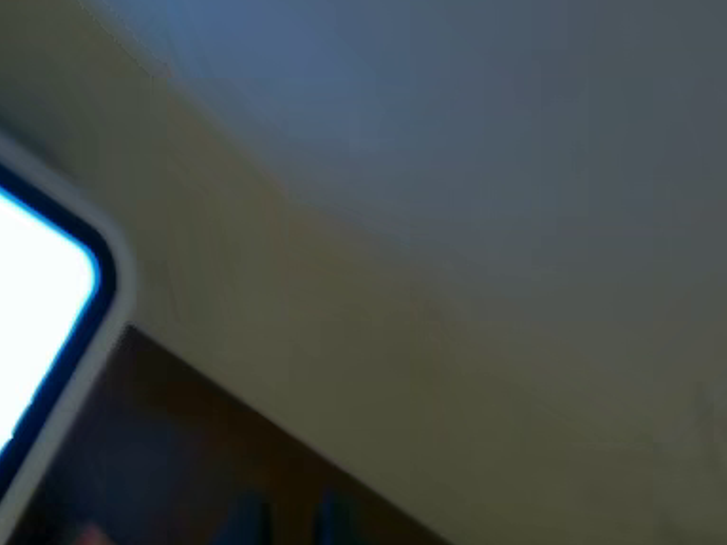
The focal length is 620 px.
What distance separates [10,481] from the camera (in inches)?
5.43

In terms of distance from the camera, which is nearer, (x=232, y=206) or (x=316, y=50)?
(x=316, y=50)

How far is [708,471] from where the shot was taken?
279 mm

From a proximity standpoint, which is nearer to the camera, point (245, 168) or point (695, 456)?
point (245, 168)

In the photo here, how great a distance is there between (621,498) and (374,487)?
12.7 cm

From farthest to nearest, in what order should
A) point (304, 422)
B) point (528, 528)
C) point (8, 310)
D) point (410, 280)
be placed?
point (528, 528) > point (304, 422) > point (410, 280) > point (8, 310)

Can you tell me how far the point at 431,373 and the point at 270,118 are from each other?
0.427 feet

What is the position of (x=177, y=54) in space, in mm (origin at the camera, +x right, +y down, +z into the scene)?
(-51, -59, 163)

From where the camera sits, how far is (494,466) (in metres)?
0.310

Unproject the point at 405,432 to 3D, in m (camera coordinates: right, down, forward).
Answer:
(0.019, 0.077, 0.299)

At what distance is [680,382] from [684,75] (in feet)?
0.419

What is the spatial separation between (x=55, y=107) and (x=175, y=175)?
4.2cm

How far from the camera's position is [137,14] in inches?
6.13

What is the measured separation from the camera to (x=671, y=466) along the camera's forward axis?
280mm

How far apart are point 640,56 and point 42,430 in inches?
6.55

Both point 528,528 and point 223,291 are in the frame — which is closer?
point 223,291

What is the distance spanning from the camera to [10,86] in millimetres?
176

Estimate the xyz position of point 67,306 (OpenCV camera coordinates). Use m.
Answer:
(-0.078, 0.009, 0.153)

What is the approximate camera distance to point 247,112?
175 millimetres

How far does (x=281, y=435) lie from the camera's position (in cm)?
31.6

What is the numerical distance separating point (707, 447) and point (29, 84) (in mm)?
285

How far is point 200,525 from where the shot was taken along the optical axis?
259 millimetres

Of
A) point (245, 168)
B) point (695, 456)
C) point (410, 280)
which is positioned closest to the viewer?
point (245, 168)
